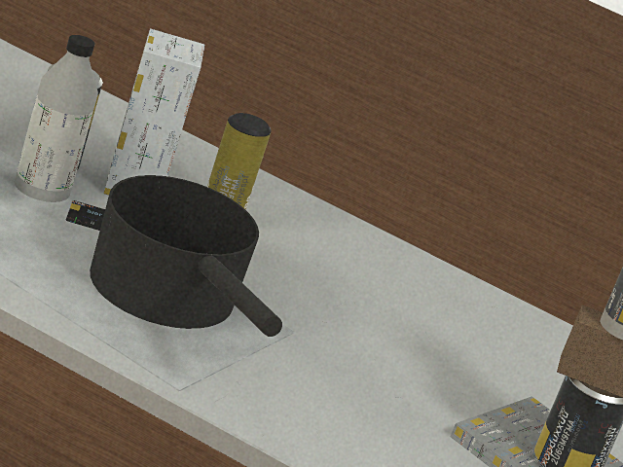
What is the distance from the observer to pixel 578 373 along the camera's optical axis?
2.050m

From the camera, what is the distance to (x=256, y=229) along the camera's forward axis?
7.237 ft

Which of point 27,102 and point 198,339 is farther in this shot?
point 27,102

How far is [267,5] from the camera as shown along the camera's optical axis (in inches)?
223.71

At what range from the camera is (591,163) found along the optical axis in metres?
5.369

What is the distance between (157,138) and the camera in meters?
2.351

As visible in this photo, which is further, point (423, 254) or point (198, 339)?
point (423, 254)

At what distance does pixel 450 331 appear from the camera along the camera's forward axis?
2344 millimetres

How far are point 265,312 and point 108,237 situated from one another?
24.9cm

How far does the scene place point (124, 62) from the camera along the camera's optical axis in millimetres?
5024

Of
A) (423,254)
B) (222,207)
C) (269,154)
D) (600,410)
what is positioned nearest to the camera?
(600,410)

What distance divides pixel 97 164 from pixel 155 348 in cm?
40.9

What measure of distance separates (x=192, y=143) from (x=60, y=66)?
1.148 feet

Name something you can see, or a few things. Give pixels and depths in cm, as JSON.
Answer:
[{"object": "box", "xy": [156, 107], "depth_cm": 233.3}, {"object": "bottle", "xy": [58, 125], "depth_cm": 227.5}]

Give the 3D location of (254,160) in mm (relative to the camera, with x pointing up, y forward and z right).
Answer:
(87, 2359, -67)

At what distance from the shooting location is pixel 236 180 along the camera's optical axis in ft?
7.760

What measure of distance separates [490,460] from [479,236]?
266.9 cm

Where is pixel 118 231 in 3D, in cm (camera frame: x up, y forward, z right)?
(0.3, 213.6, -20.6)
